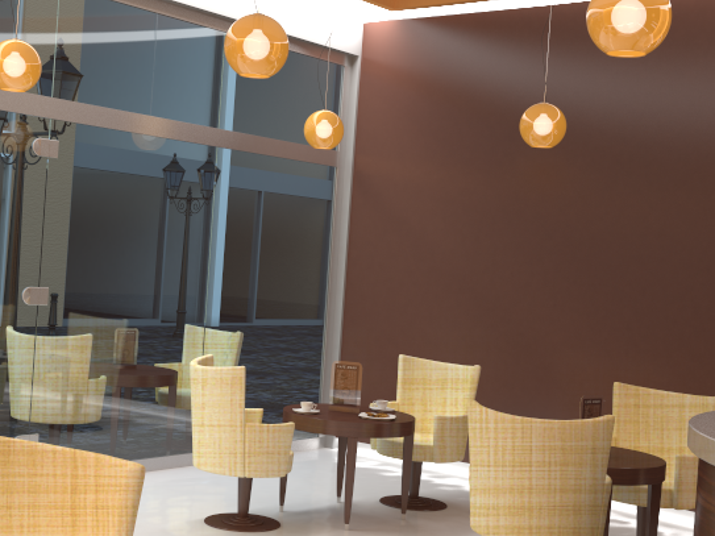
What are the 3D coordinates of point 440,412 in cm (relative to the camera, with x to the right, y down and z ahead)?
(60, 105, 855)

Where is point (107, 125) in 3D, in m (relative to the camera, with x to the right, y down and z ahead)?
(-1.77, -1.01, 8.17)

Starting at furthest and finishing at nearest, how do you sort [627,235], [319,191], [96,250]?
1. [319,191]
2. [627,235]
3. [96,250]

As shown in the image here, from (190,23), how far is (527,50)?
269 centimetres

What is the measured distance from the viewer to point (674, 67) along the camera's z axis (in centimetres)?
853

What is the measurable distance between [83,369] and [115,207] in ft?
3.85

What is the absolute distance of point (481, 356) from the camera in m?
9.55

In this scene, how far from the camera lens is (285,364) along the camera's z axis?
993 cm

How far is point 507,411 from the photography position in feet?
30.7

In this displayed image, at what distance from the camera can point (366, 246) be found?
1028cm

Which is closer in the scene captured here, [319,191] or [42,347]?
[42,347]

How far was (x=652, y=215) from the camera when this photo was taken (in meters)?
8.61

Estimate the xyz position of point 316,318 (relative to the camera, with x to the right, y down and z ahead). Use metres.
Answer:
(-0.36, 0.44, 10.24)

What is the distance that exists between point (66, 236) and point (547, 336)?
3758mm

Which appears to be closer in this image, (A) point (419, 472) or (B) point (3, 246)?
(B) point (3, 246)

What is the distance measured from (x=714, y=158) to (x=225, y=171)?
12.0 feet

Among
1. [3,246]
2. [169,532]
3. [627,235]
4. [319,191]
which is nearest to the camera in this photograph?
[169,532]

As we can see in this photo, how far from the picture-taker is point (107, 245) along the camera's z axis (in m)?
8.25

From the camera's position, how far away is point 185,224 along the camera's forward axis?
887 centimetres

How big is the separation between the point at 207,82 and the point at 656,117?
3.37 meters

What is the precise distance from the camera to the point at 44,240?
7.80 m

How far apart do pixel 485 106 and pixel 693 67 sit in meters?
1.79

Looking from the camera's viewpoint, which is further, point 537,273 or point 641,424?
point 537,273
